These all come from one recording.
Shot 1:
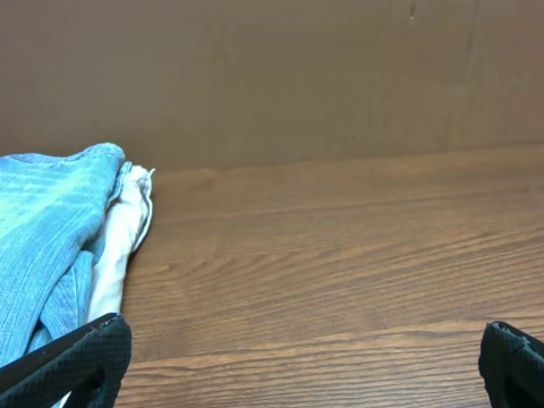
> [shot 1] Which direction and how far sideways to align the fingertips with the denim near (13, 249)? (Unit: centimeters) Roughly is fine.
Estimate: 24cm left.
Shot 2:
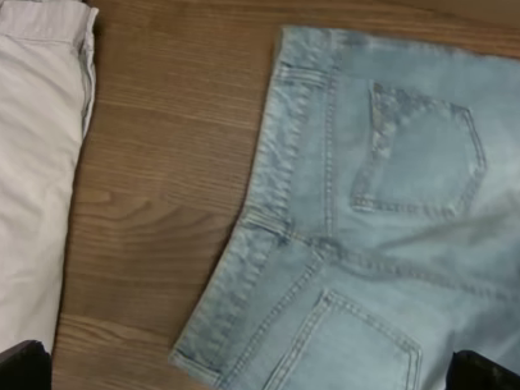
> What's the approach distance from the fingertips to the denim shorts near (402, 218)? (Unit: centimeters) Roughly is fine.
The denim shorts near (402, 218) is 30cm ahead.
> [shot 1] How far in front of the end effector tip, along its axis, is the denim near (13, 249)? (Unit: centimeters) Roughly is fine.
Roughly 18cm.
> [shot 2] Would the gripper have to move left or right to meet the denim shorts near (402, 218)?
Right, that's it.
